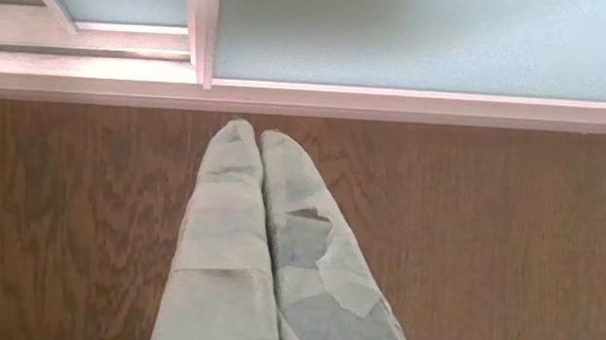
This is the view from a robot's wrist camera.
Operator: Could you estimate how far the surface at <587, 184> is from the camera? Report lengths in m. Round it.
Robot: approx. 0.67 metres
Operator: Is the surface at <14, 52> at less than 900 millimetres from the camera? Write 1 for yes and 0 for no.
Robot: 1
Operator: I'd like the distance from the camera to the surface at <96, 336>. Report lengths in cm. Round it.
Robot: approx. 56 centimetres
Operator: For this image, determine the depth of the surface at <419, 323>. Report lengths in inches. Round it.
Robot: approx. 24 inches
